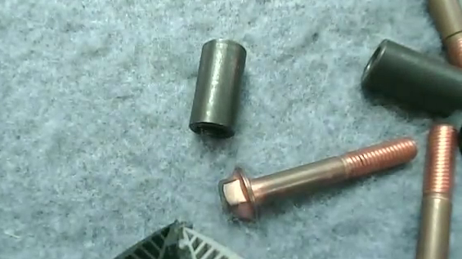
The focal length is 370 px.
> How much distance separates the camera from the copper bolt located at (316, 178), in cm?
13.3 cm.
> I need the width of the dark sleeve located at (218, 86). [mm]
17 mm.
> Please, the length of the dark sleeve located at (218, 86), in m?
0.036 m.
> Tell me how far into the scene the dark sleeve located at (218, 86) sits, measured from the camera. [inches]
5.4 in.
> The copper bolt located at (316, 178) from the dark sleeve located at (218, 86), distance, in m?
0.049 m.
